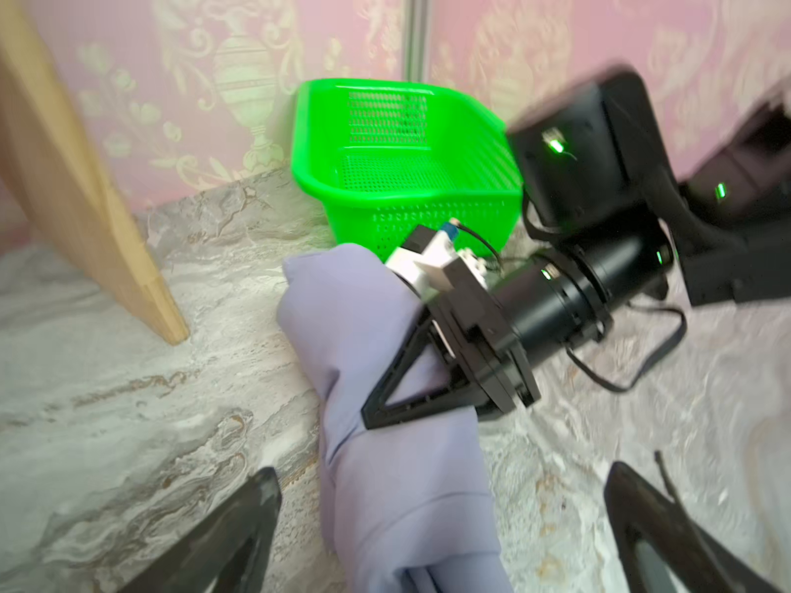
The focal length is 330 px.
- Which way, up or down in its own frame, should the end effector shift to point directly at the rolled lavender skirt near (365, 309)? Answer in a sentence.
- For pointing at the rolled lavender skirt near (365, 309), the required vertical shift in the gripper's own frame is down.
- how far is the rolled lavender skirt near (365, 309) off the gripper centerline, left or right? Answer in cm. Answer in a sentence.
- To be in line with the rolled lavender skirt near (365, 309), the fingertips should slide 5.2 cm to the left.
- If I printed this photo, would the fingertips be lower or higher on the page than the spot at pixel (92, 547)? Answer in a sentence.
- In the photo, the fingertips appear higher than the spot at pixel (92, 547).
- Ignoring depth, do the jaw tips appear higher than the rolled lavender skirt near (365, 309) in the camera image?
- No.
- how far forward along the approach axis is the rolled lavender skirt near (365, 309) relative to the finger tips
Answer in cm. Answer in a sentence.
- Only counting the approach direction, the rolled lavender skirt near (365, 309) is forward of the fingertip plane by 12.7 cm.
